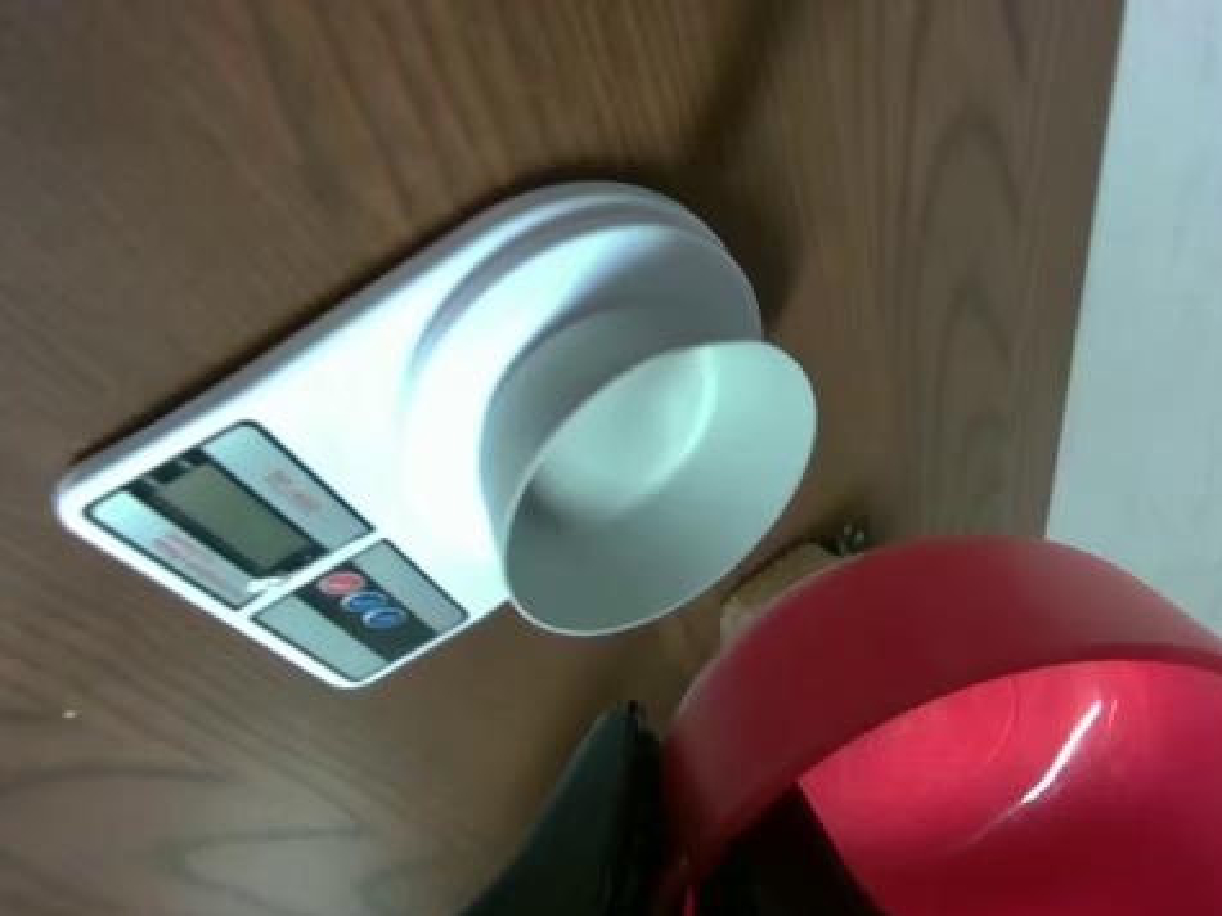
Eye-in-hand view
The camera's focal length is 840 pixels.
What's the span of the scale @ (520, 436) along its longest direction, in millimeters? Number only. 218
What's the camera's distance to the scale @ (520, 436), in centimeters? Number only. 23.7
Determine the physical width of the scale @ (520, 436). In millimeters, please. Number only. 119
